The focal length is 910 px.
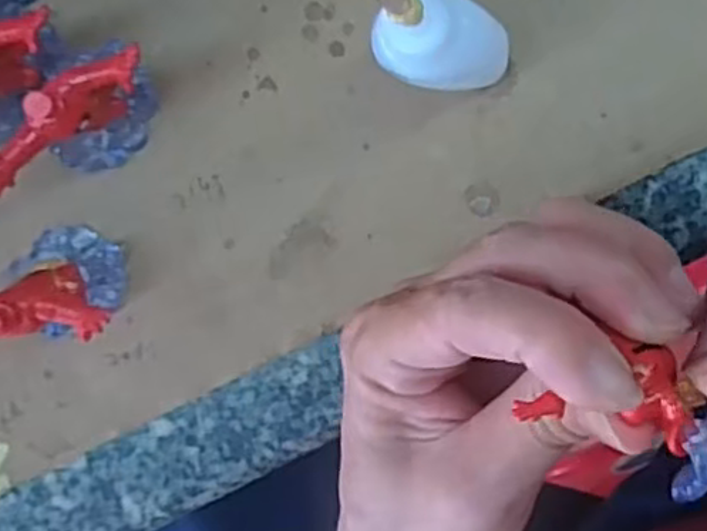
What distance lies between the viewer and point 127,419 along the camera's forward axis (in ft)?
0.982

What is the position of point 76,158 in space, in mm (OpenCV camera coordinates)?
(-82, -32, 286)

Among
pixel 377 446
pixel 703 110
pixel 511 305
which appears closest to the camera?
pixel 511 305

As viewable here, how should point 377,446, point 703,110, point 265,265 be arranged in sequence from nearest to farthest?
point 377,446, point 703,110, point 265,265

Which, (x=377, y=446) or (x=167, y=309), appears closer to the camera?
(x=377, y=446)

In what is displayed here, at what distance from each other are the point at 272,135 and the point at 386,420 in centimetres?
10.3

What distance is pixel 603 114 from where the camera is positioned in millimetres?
256

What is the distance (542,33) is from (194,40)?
106mm

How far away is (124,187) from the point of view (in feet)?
0.956

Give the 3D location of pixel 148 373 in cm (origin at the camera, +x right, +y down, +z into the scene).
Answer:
(-6.2, 3.3, 29.6)

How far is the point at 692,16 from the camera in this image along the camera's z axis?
248 mm

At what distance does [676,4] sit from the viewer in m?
0.249

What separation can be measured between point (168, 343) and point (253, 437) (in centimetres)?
3.9

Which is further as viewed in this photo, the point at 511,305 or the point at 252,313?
the point at 252,313

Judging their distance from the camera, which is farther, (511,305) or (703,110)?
(703,110)

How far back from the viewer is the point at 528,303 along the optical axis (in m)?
0.181

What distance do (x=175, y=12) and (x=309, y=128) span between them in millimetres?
54

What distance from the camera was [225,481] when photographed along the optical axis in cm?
29.7

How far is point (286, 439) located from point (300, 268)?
0.179 ft

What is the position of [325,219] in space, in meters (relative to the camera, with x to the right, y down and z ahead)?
(-0.008, -0.014, 0.280)

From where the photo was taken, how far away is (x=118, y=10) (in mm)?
288

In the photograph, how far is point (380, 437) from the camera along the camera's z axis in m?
0.222
